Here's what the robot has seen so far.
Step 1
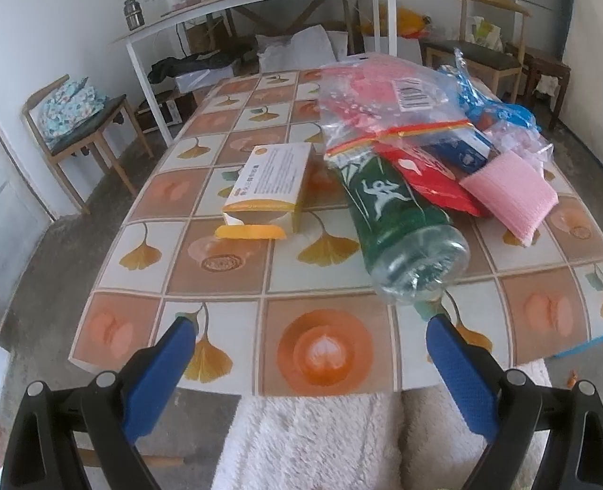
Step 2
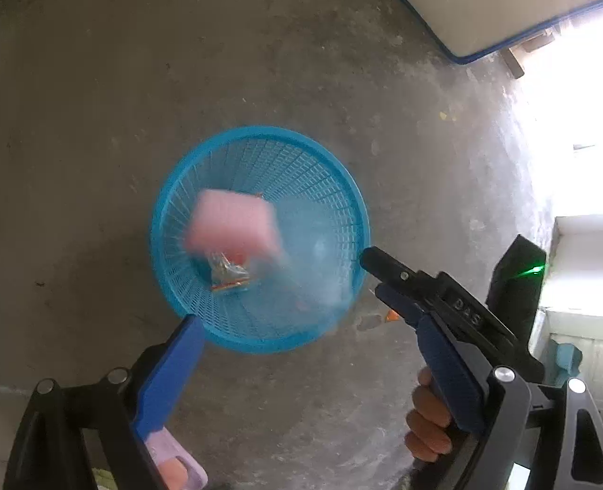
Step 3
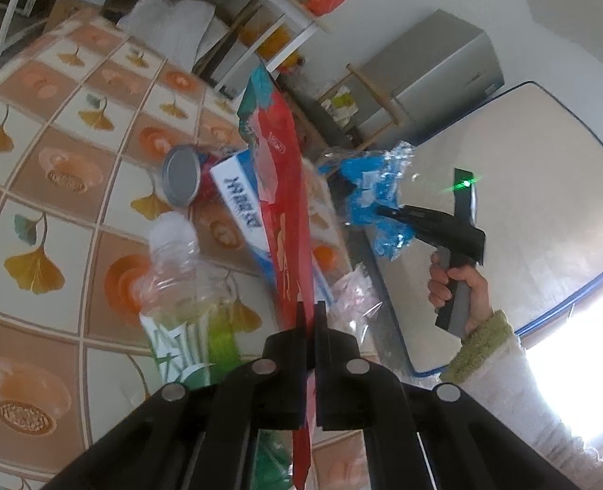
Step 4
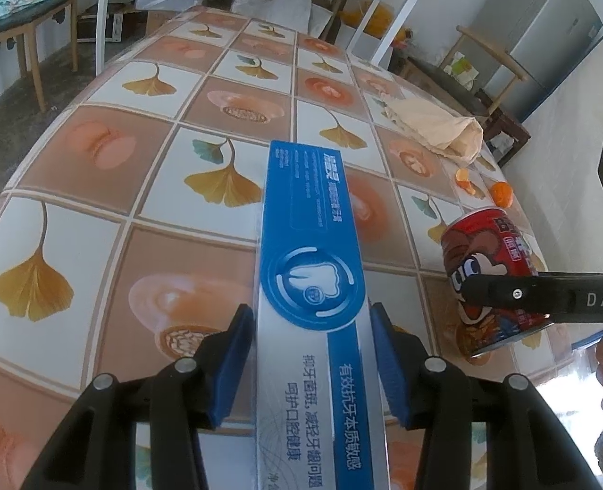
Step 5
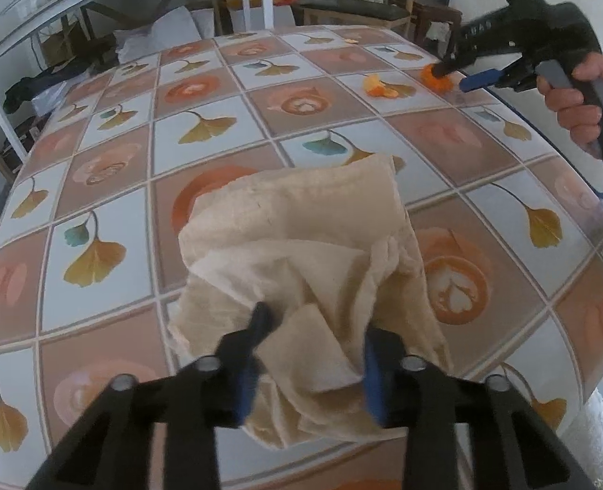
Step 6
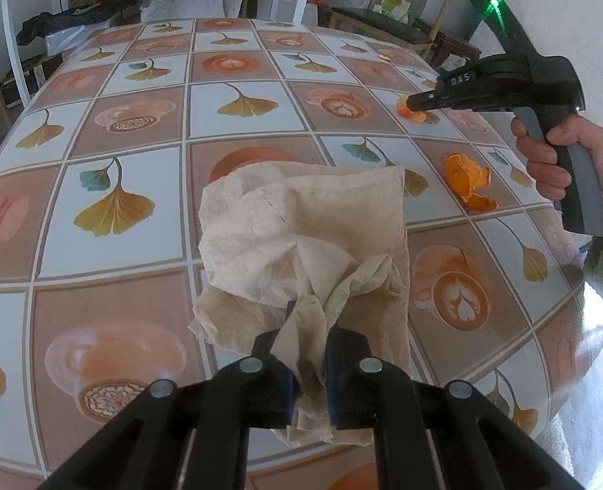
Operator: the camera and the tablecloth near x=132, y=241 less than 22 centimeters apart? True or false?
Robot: true
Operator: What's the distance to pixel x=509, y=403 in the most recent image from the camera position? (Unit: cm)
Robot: 11.8 centimeters
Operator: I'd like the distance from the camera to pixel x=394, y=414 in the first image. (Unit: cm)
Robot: 18.7 centimeters
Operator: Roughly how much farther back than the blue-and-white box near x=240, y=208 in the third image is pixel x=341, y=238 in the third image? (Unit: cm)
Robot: 27.8 centimeters
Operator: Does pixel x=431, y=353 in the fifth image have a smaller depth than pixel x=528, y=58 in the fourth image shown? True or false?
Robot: true
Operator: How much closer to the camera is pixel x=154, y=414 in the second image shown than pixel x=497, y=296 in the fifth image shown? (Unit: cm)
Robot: 5.7 centimeters
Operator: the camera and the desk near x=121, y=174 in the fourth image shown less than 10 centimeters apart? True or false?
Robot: false
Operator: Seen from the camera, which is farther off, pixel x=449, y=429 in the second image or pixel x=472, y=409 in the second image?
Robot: pixel x=449, y=429 in the second image
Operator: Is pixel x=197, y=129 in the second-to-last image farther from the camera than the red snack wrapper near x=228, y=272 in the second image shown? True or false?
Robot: false
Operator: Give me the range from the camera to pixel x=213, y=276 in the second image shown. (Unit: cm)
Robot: 44.6 centimeters
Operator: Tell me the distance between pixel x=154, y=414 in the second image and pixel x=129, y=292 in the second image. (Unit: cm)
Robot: 44.7 centimeters
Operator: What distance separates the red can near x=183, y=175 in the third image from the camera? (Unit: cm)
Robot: 26.7 centimeters
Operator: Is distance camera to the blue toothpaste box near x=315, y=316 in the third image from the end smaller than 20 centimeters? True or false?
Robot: true
